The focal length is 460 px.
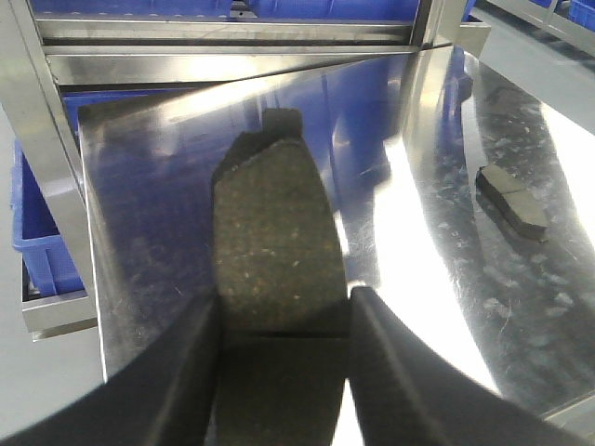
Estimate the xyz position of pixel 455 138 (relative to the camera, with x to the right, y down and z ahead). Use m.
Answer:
(0.212, -0.080, 0.574)

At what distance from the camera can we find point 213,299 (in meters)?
0.111

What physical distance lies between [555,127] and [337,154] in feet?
0.979

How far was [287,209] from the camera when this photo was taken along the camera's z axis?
0.369ft

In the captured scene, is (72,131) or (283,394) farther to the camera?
(72,131)

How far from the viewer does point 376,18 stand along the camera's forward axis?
80.2 cm

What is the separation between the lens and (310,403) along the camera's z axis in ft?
0.385

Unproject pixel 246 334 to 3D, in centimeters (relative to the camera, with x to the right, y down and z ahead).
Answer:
(-0.9, 3.3, 11.4)

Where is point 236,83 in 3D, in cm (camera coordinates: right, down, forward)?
(-7.0, -17.3, 66.3)

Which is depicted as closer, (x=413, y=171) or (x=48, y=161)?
(x=413, y=171)

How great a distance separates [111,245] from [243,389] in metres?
0.336

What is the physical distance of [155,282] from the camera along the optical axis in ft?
1.275

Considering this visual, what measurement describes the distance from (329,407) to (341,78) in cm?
62.1

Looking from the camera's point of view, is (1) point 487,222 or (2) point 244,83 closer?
(1) point 487,222

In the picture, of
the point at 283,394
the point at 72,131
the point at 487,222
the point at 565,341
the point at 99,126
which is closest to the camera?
the point at 283,394

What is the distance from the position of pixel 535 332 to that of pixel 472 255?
0.276 feet

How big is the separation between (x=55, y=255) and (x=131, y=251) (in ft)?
1.804

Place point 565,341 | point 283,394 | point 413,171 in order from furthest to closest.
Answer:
point 413,171 → point 565,341 → point 283,394

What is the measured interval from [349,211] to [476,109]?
291 mm

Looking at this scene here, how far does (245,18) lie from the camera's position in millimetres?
695

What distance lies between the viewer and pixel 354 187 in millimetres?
496

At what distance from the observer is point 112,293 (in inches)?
14.97

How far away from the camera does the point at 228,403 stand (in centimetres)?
11.5
